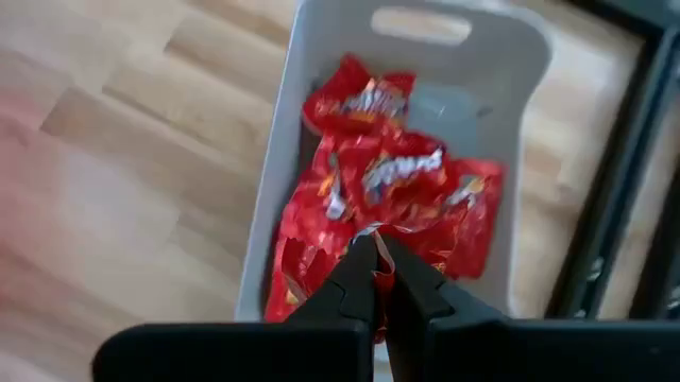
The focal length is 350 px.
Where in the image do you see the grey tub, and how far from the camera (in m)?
(499, 64), 0.206 m

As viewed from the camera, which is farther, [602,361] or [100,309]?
[100,309]

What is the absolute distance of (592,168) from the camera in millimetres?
258

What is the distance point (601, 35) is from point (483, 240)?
0.702 ft

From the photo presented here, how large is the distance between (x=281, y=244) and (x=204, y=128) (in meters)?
0.118

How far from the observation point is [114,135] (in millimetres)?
242

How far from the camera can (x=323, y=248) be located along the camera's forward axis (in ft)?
0.621

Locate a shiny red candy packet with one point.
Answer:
(381, 283)

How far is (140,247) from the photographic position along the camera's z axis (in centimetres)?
23.1

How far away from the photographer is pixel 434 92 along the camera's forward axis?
0.254 m

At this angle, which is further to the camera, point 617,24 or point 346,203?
point 617,24

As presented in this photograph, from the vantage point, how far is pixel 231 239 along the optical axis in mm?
235

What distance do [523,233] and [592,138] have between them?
95 millimetres

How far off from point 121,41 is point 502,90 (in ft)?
0.893

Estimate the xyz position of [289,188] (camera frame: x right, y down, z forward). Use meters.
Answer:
(-0.034, -0.002, 0.206)

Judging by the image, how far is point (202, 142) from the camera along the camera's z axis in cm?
24.4

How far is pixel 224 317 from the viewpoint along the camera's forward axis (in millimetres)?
227

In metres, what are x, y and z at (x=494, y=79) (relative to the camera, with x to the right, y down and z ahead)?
(0.094, -0.071, 0.217)

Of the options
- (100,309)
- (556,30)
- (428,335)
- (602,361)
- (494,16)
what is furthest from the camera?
(556,30)
